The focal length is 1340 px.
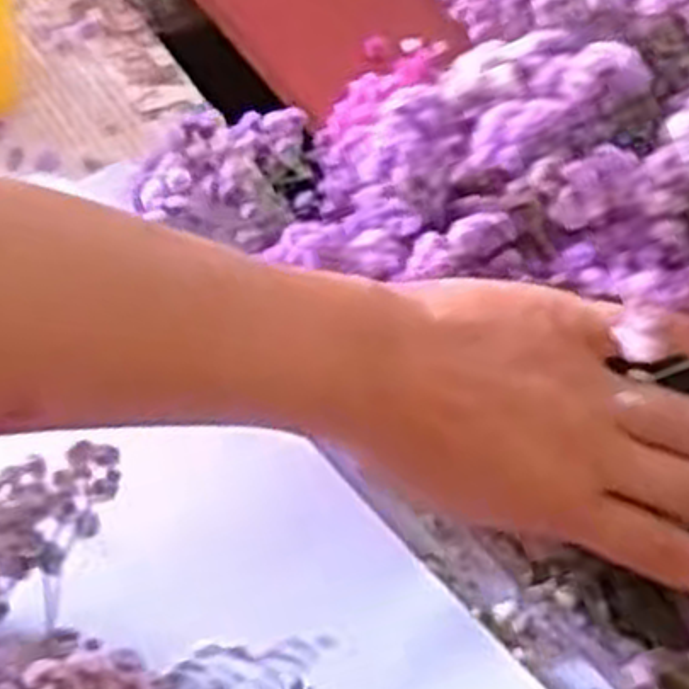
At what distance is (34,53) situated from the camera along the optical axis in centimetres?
65.4

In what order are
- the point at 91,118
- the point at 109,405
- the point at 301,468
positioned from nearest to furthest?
the point at 109,405 < the point at 301,468 < the point at 91,118

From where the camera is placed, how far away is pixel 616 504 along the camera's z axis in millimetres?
488

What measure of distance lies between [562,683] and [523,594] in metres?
0.036

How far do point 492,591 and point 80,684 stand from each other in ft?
0.711

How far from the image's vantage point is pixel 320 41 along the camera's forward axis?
72.7 centimetres

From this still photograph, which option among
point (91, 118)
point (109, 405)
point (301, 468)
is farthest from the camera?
point (91, 118)

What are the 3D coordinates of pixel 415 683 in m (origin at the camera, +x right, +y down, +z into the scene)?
(0.025, 0.121, 0.501)

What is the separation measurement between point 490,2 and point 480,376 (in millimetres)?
183

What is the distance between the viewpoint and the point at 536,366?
0.476 metres

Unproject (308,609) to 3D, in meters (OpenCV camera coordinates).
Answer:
(-0.014, 0.098, 0.510)

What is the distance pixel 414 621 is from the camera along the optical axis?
1.671ft

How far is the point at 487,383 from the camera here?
46.7cm

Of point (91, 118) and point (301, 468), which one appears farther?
point (91, 118)

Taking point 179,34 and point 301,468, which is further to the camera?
point 179,34

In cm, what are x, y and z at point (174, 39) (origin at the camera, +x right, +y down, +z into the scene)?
(-9.0, -16.1, 69.5)

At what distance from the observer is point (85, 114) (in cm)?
64.3

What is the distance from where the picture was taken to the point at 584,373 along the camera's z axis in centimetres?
48.1

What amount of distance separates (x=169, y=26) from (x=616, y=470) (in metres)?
0.352

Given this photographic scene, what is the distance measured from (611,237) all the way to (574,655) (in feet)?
0.518

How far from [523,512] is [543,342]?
0.194 ft

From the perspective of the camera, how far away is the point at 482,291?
488mm

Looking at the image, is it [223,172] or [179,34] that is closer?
[223,172]
